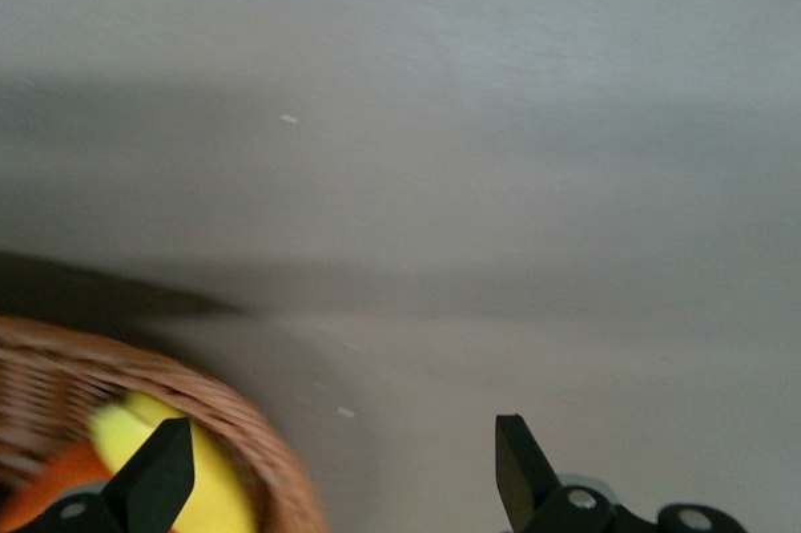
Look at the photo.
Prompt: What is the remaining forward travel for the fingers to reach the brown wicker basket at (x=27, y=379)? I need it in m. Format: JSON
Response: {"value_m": 0.105}

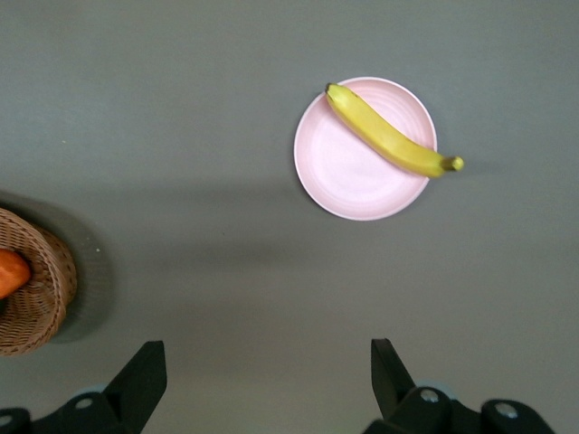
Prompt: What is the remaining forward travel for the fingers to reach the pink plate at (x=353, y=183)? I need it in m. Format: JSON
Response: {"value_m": 0.361}

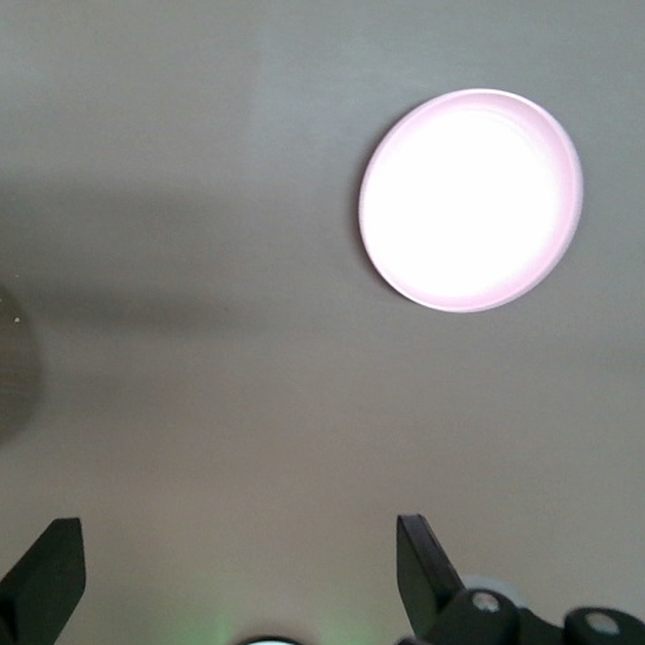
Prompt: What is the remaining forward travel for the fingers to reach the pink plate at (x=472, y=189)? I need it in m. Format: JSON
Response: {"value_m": 0.343}

